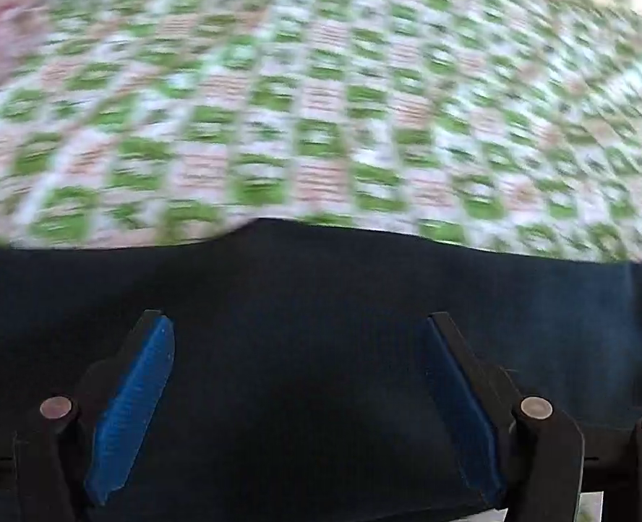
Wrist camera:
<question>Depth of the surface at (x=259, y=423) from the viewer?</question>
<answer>0.193m.</answer>
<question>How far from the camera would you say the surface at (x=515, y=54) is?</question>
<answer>0.462m.</answer>
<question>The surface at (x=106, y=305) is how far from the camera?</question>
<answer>0.199m.</answer>
